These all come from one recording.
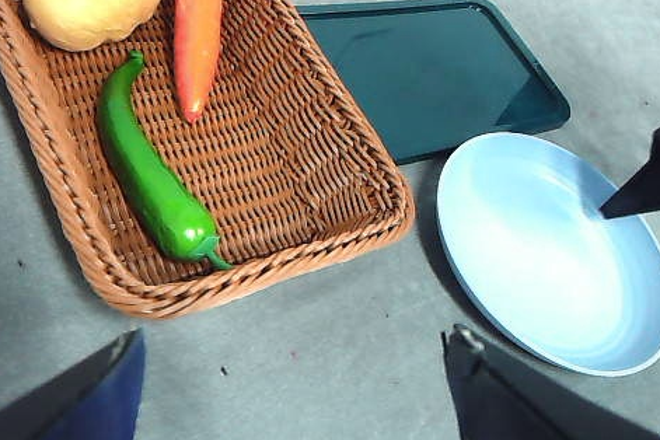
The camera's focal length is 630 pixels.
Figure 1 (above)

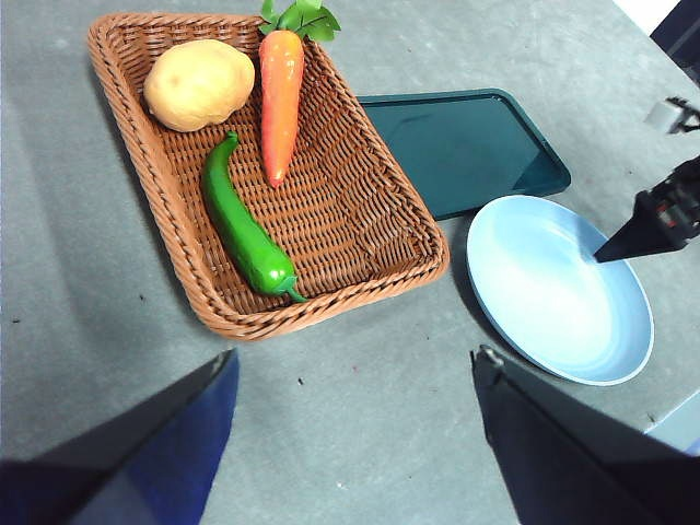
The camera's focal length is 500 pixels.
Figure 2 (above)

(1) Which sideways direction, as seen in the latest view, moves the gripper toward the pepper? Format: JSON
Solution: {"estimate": "left"}
